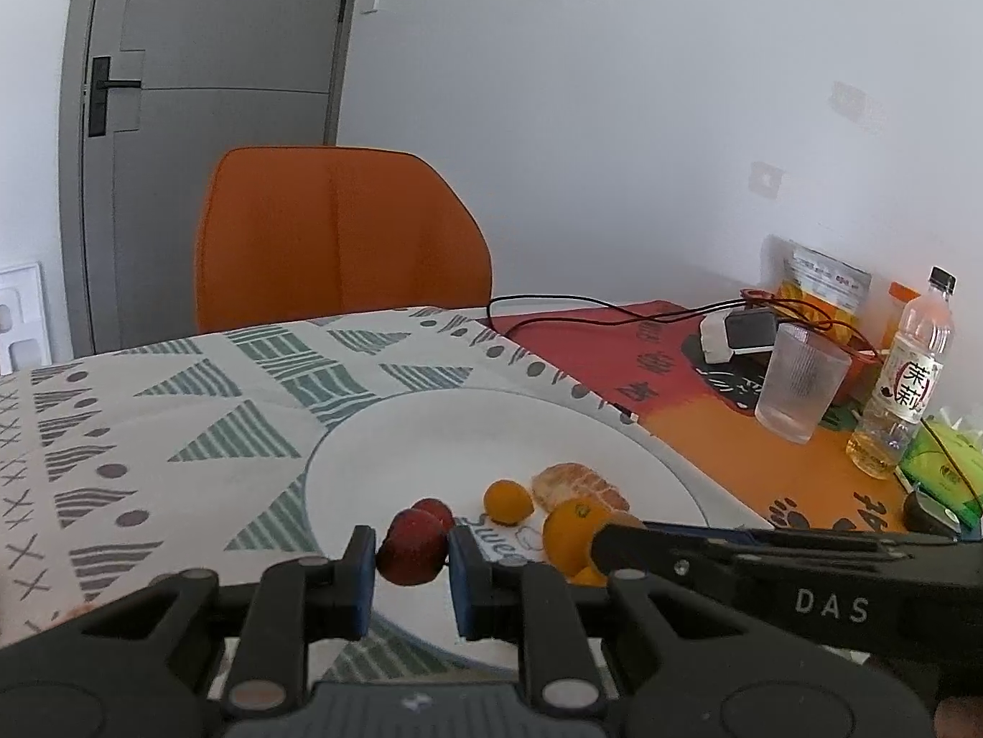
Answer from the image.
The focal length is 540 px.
Query: I'd like to know the distance between the plate seen at (441,442) and the orange seen at (510,504). Roughly is fine. Write numbers in words.
Result: Six centimetres
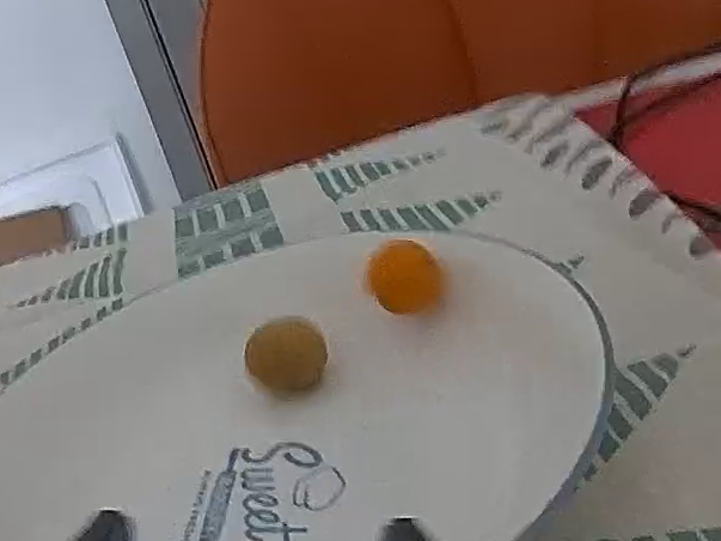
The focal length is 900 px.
Query: I'd like to know the distance between the white plate seen at (454,418) and the brownish-yellow fruit seen at (288,347). Roughly is fine. Write numbers in words.
Result: Seven centimetres
